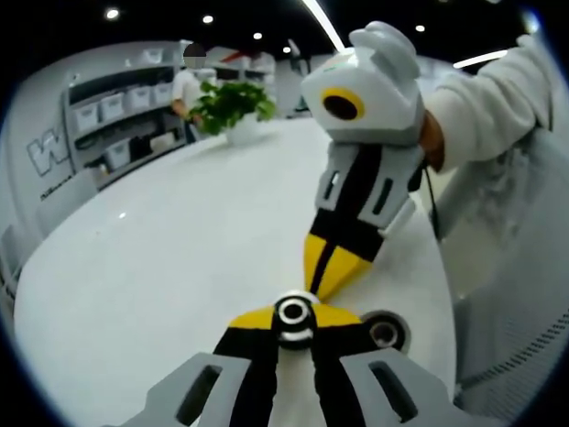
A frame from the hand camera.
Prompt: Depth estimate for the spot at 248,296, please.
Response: 15.7 centimeters.

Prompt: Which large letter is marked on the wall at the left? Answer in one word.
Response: W

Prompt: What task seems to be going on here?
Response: Two grippers are being used to handle small round ring-shaped parts on a white table.

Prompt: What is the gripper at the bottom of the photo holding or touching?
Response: A small round part with a dark ring

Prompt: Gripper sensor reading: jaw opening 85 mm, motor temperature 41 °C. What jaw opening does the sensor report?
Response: 85 mm

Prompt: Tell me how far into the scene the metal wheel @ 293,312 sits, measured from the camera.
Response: 12.1 centimeters.

